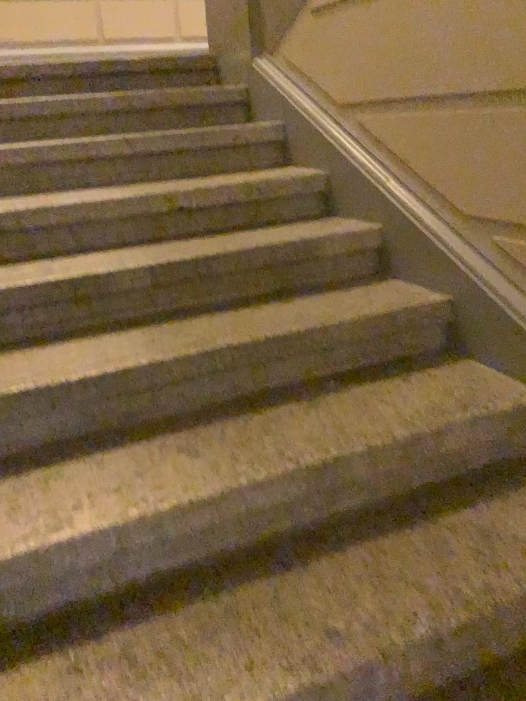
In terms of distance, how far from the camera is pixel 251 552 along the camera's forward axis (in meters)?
1.27

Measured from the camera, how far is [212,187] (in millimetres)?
2119

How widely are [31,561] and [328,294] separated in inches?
39.3

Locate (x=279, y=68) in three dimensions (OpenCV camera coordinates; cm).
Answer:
(6, -107, 244)

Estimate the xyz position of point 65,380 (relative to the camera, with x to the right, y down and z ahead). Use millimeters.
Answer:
(-427, 65, 1411)

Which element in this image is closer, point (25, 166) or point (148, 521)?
point (148, 521)

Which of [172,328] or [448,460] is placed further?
[172,328]

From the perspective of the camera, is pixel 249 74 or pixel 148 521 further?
pixel 249 74

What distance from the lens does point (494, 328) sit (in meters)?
1.61

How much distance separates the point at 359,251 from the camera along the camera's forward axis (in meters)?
1.98

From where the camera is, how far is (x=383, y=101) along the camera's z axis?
1.90m

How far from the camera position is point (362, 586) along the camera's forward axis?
1172 millimetres

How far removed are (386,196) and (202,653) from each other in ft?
4.46

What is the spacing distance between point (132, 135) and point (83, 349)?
108 cm

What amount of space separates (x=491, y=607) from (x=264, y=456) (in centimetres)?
48

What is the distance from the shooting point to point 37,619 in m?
1.12

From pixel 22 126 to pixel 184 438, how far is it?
1.58 metres

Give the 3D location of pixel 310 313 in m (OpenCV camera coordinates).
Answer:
(0.12, -0.09, 1.63)

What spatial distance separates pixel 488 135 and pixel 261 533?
3.47 ft

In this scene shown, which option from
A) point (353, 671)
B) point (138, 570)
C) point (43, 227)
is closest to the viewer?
point (353, 671)

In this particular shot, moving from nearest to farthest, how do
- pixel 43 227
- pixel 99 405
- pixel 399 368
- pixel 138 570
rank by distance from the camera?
pixel 138 570, pixel 99 405, pixel 399 368, pixel 43 227

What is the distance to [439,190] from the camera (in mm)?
1754

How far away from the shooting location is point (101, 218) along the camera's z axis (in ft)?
6.56
